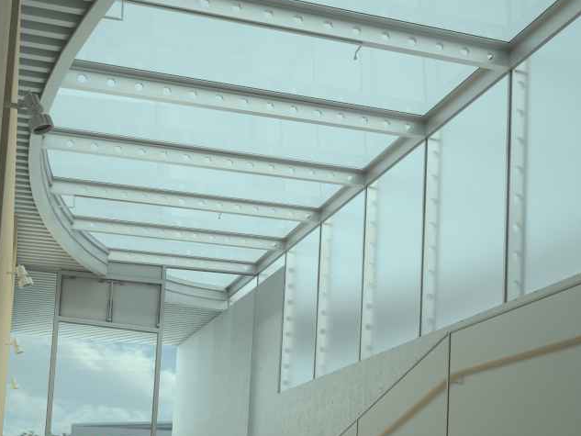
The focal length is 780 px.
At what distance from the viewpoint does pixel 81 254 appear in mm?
14154

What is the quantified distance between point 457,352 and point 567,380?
1237 millimetres

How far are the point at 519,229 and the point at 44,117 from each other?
209 inches

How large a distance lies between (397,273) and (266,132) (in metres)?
2.47

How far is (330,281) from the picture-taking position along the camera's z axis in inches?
494

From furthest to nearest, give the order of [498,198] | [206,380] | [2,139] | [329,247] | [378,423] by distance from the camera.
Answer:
[206,380] → [329,247] → [498,198] → [378,423] → [2,139]

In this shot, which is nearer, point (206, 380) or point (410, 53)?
point (410, 53)

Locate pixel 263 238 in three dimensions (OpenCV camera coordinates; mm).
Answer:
(-490, 378, 14839)

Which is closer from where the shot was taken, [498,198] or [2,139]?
[2,139]

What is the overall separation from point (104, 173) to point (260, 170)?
92.9 inches

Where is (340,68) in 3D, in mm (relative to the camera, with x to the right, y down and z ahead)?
(526, -1531, 9234)

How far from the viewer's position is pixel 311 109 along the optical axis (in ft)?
32.6

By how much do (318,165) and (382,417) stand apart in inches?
224

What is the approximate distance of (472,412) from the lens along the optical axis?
529 cm

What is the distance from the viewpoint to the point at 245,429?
50.0 feet

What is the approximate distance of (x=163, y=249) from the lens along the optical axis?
15545mm

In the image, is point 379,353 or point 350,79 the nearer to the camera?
point 350,79

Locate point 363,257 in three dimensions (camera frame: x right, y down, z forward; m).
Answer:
(1.04, 0.57, 11.52)

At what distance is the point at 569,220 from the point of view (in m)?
7.35

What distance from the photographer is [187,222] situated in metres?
14.0

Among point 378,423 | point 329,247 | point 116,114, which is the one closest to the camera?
point 378,423

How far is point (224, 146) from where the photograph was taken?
1108cm

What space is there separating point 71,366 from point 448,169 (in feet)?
27.3
